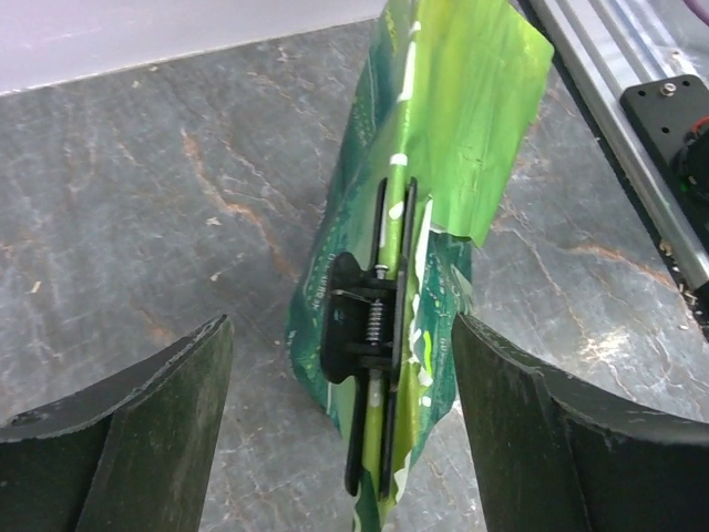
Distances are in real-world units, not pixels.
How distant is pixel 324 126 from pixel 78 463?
37.7cm

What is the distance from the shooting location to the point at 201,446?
0.118 meters

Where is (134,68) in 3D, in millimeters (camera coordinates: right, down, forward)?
(-208, -187, 446)

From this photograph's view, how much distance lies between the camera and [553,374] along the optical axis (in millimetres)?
101

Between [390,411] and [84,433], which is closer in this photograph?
[84,433]

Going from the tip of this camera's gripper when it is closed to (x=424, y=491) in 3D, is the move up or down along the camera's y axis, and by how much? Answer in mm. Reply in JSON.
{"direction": "down", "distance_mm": 120}

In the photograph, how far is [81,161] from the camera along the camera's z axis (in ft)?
1.326

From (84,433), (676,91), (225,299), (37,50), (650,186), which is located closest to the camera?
(84,433)

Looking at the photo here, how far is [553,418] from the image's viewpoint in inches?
3.18

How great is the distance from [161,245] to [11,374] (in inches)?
5.34

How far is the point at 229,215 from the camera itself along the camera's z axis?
0.378 metres

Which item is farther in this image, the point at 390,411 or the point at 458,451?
the point at 458,451

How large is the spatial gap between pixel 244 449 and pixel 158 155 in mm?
252

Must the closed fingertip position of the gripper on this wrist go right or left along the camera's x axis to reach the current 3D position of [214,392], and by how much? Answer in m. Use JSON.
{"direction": "left", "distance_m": 0.035}

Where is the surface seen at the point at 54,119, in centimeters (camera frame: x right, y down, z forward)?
(-26.9, -13.2, 42.3)

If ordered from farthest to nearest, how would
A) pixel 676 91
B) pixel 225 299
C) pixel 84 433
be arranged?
1. pixel 676 91
2. pixel 225 299
3. pixel 84 433

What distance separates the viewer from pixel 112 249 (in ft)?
1.211

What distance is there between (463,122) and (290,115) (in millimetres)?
244

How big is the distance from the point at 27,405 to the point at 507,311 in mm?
339

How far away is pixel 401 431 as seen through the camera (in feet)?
0.452

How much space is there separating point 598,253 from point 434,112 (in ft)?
0.791

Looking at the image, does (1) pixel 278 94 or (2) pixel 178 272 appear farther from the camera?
(1) pixel 278 94

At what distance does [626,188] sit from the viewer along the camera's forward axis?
378 mm

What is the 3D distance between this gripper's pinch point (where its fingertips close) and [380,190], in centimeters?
4.6

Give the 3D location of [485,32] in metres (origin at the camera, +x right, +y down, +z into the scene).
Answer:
(0.059, -0.106, 0.216)

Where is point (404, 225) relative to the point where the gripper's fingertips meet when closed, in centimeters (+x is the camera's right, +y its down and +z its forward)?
(1.9, -3.2, 0.1)

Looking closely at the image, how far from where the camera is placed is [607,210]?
37.1 centimetres
